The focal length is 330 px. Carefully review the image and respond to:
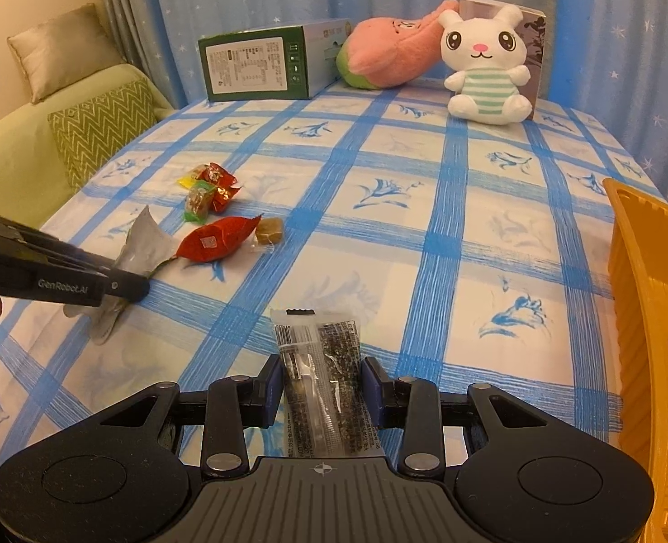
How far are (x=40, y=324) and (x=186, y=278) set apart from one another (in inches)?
6.04

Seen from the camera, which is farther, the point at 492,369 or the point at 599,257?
the point at 599,257

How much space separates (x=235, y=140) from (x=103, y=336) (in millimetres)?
291

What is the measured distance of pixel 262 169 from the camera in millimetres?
341

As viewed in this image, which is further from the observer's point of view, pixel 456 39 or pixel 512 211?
pixel 456 39

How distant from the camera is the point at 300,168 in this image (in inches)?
13.29

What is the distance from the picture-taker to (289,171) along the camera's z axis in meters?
0.334

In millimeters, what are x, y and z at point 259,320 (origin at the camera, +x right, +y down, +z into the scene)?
(-47, 31, 211)

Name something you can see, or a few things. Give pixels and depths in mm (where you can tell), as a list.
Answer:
- green box (258, 64): 467 mm
- clear dark-seed bar packet (319, 368)
- orange basket (640, 296)
- pink plush (395, 54): 449 mm
- white bunny toy (486, 60): 349 mm
- blue checked tablecloth (414, 251): 246 mm

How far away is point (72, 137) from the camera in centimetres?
81.7

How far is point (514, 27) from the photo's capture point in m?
0.332

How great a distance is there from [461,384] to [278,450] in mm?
104

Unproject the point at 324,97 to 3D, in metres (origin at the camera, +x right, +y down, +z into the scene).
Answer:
(-0.012, -0.280, 0.496)

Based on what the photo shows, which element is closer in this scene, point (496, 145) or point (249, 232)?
point (249, 232)

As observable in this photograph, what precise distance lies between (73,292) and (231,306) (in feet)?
0.350

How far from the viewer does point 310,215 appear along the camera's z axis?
0.282 m

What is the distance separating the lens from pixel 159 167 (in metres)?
0.375

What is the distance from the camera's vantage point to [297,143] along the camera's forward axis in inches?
14.76
